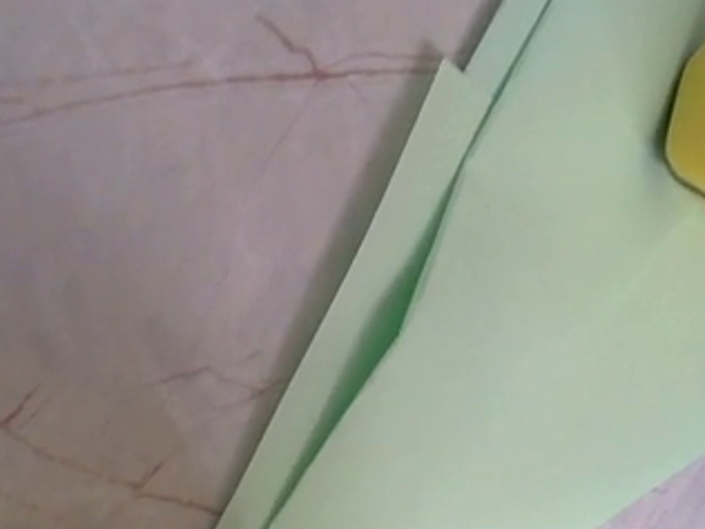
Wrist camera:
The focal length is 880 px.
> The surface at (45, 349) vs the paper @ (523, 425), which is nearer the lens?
The surface at (45, 349).
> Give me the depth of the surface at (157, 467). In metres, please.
About 0.076 meters.
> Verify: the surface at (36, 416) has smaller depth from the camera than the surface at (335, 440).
Yes.
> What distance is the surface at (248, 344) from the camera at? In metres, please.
About 0.080 meters.
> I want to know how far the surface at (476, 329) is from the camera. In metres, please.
About 0.099 meters.
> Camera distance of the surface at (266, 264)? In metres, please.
About 0.079 meters.
